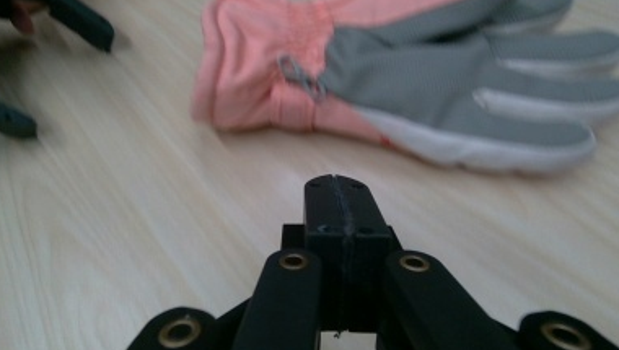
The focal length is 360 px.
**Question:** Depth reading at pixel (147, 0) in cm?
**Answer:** 28.2 cm

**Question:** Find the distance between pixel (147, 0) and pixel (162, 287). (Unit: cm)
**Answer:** 24.0 cm

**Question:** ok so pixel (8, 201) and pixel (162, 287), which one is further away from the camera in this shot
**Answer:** Pixel (8, 201)

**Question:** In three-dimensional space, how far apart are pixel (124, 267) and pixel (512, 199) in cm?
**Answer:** 18.1 cm

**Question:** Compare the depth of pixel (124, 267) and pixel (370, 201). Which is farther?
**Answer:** Pixel (124, 267)

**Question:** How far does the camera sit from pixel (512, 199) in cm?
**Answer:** 16.7 cm

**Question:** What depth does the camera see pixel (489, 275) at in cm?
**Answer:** 14.9 cm

